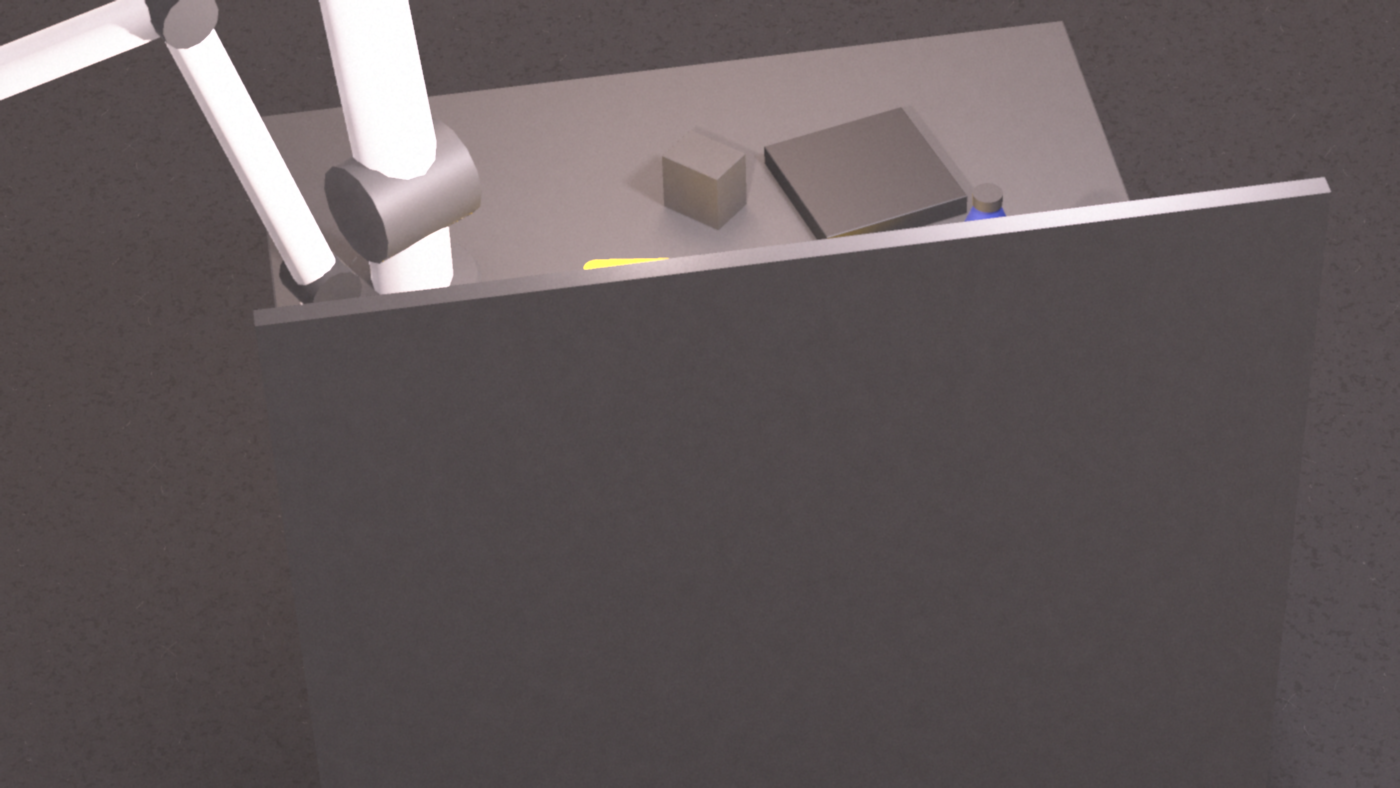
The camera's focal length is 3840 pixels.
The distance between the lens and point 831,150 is 4.03 metres.
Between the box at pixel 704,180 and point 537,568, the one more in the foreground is point 537,568.
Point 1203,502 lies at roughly 3.48 metres from the camera.
